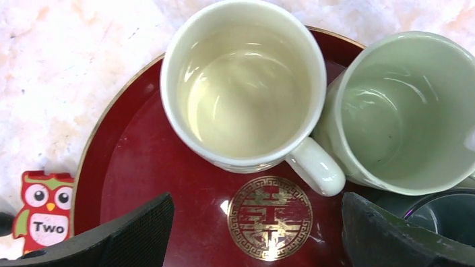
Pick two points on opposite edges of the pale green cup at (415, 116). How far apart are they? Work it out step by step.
Physical size ≈ 8.7 cm
Opposite edges: (413, 195), (419, 32)
Size in the image = √((419 - 413)² + (195 - 32)²) = 163 px
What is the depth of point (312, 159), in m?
0.17
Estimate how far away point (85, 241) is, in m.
0.09
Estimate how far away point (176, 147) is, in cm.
24.1
